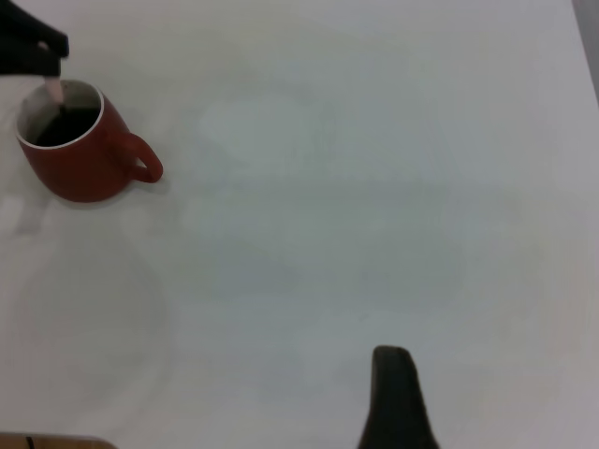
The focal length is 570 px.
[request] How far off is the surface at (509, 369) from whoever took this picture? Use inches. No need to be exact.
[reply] About 19 inches
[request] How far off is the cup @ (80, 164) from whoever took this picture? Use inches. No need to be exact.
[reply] About 20 inches
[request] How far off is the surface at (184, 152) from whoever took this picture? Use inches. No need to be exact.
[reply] About 24 inches
